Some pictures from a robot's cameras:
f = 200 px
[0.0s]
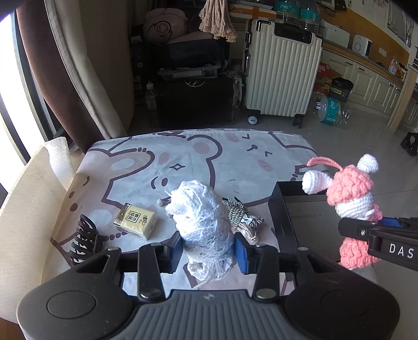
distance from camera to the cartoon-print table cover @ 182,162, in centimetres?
48.4

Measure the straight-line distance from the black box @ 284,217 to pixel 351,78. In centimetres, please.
165.6

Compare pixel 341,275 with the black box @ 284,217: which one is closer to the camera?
pixel 341,275

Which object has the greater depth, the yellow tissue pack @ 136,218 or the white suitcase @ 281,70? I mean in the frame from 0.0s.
white suitcase

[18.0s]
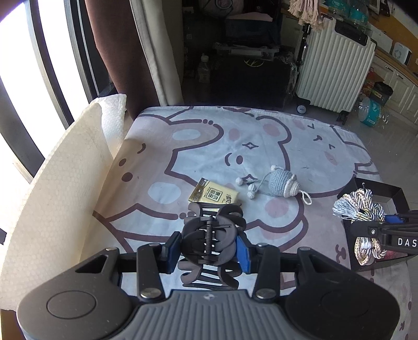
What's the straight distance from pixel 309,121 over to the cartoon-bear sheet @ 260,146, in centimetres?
21.4

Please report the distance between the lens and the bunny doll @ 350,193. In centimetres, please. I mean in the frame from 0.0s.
14.6

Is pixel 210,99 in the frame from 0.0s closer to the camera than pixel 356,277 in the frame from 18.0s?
no

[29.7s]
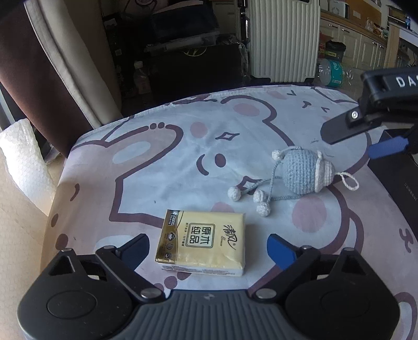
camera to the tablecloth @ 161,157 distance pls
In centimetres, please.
27.0

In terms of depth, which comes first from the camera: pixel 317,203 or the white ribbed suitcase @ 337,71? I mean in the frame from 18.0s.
pixel 317,203

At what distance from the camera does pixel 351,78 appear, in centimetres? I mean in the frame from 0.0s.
109.5

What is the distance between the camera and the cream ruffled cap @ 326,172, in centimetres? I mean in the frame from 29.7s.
17.4

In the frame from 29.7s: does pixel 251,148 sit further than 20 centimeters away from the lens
yes

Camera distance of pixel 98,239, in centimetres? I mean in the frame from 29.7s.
19.5

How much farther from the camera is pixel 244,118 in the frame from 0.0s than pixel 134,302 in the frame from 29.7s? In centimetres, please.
89.9

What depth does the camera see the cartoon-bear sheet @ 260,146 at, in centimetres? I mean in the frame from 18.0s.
43.7

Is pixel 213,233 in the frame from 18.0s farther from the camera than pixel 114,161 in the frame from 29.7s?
no

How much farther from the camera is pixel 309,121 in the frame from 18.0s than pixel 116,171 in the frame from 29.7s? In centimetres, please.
23.5

